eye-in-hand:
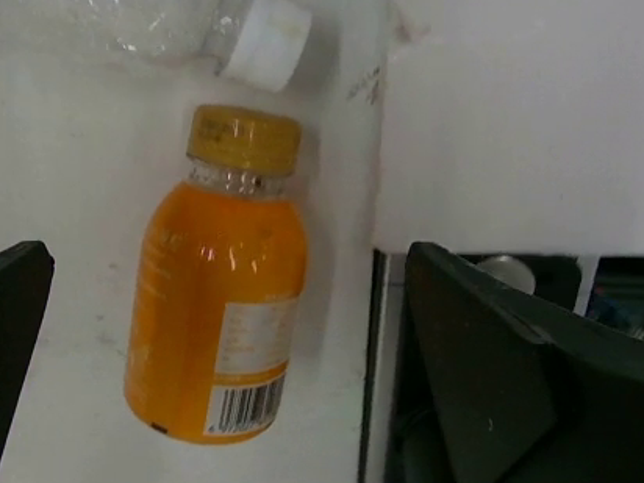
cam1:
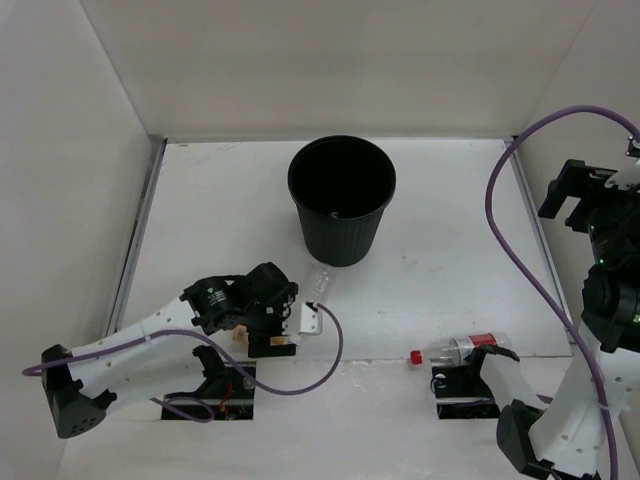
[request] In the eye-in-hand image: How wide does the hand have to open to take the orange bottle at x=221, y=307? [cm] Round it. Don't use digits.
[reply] six centimetres
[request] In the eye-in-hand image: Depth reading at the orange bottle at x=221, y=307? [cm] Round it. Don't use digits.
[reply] twenty centimetres
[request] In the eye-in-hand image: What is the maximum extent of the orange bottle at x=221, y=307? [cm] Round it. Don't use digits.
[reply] twelve centimetres
